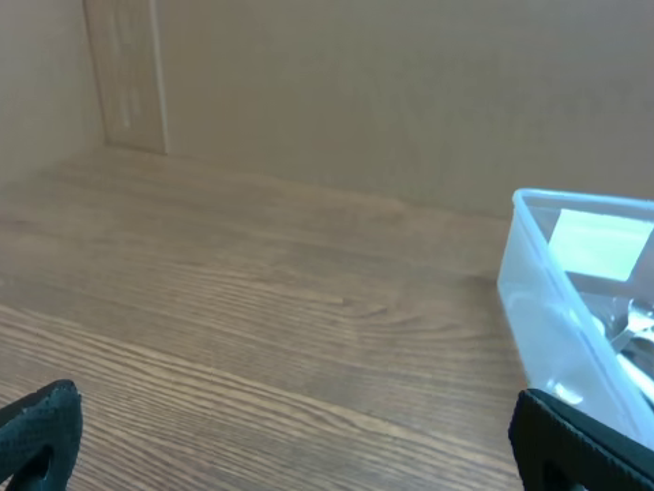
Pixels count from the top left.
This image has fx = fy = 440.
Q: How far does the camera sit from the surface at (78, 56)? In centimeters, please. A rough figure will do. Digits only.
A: 62
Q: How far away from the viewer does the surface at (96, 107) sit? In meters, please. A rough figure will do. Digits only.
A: 0.68
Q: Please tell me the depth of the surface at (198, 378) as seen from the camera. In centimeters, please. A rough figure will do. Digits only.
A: 31
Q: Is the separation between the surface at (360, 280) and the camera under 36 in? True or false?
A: true
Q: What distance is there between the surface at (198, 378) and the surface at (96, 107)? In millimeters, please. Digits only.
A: 552
